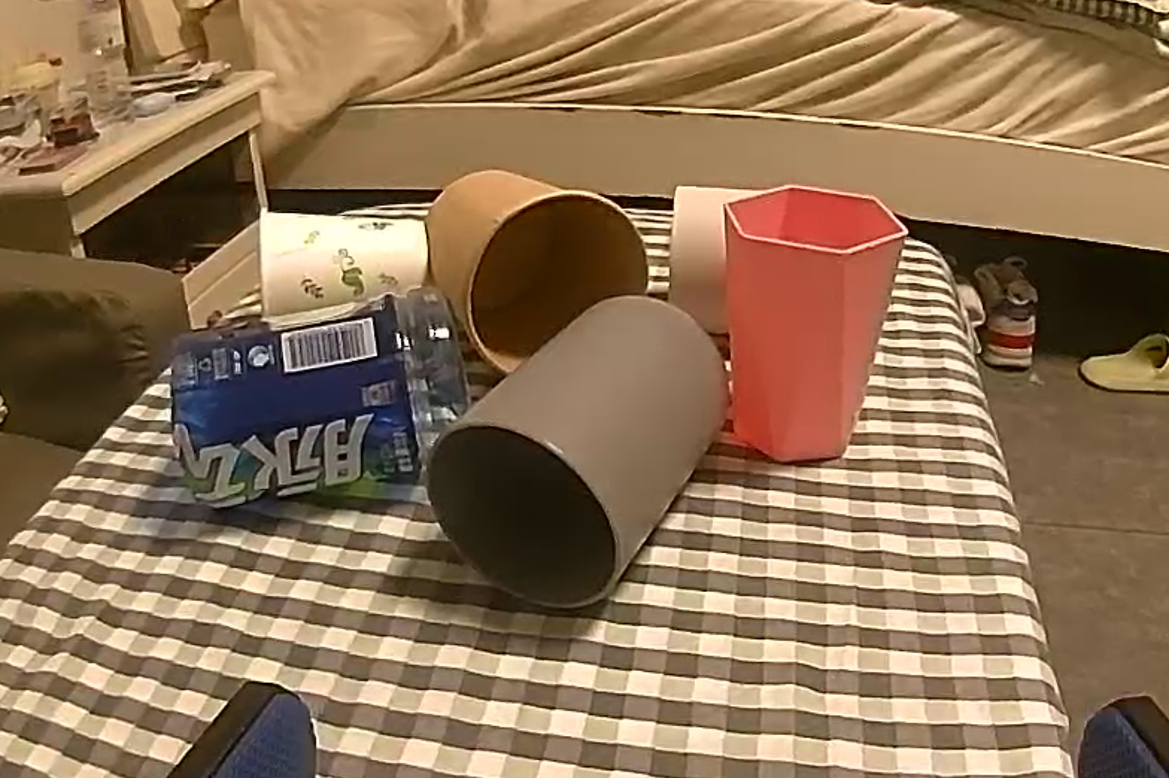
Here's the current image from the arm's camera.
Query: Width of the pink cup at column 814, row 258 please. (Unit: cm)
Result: Probably around 5.7 centimetres.
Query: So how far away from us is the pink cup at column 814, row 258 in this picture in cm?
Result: Somewhere near 31.1 centimetres.
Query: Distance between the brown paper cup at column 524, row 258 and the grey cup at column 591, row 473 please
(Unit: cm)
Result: My estimate is 21.4 centimetres.
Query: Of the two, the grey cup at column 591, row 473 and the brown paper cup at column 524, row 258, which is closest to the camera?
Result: Going with the grey cup.
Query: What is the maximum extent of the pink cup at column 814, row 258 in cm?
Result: Estimated 10.8 centimetres.
